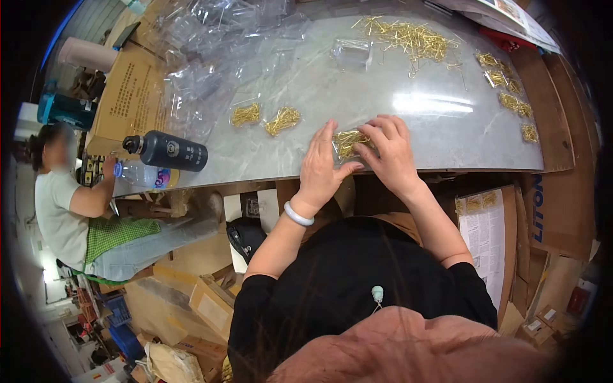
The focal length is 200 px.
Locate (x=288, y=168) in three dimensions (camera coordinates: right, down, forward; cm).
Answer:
(-4.0, -5.6, 38.4)

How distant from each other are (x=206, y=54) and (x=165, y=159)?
1.132 feet

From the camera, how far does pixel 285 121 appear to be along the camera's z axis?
376 mm

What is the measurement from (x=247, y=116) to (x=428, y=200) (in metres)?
0.40

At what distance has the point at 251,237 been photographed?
0.62 meters

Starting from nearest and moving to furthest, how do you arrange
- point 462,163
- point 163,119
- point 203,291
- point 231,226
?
point 462,163, point 163,119, point 231,226, point 203,291

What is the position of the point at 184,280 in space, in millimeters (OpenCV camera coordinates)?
(-1066, 718, 1322)

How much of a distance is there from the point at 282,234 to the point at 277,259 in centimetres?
4.9

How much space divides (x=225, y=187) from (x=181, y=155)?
35.53 inches

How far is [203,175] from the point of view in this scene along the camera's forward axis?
43.2cm

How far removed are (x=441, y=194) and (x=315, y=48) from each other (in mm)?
661

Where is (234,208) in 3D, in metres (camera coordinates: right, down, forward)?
(-0.291, 0.046, 0.725)

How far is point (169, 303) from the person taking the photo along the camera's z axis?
4.273 ft

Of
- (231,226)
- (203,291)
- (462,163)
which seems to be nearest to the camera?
(462,163)

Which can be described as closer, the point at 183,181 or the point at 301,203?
the point at 301,203

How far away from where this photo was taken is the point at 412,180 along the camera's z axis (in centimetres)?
29.0

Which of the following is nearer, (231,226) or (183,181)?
(183,181)

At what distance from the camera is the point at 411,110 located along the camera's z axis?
1.088 ft

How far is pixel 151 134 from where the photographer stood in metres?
0.27

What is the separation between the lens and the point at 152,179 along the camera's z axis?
1.279ft

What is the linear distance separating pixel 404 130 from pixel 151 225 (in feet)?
3.07

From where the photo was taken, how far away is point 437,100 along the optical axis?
0.32 m
